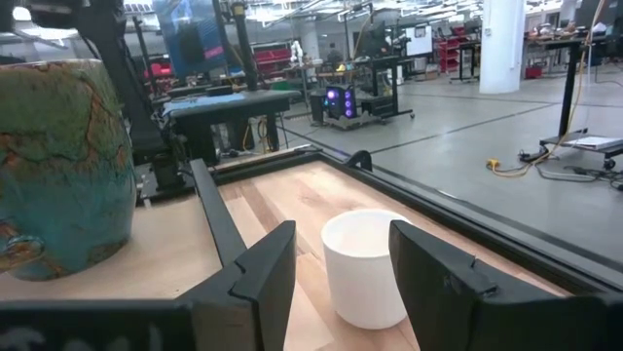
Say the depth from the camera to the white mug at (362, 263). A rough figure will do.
Close to 27 cm.

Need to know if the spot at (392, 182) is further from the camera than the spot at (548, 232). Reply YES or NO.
NO.

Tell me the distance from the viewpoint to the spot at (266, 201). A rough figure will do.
Roughly 62 cm.

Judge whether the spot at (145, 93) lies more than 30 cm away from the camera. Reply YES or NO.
YES.

